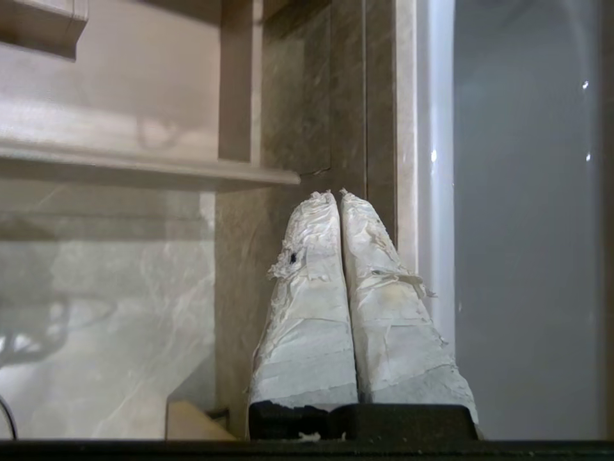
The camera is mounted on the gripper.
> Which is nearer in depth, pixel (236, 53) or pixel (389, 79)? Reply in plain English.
Of pixel (236, 53) and pixel (389, 79), nearest the camera position is pixel (389, 79).
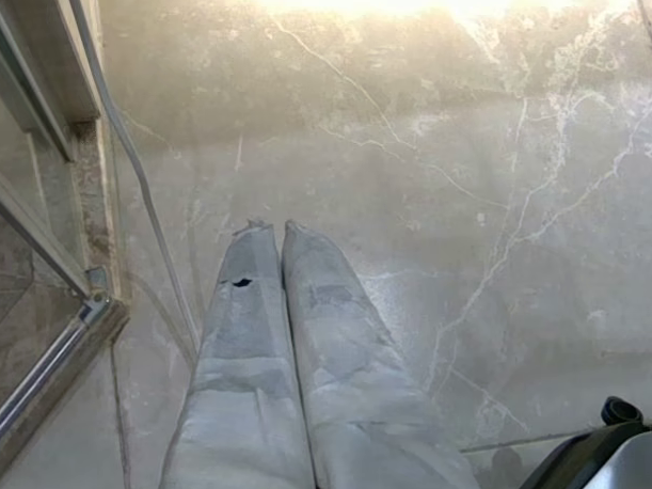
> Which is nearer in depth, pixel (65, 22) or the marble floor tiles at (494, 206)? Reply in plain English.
Of pixel (65, 22) and the marble floor tiles at (494, 206), nearest the camera position is pixel (65, 22).
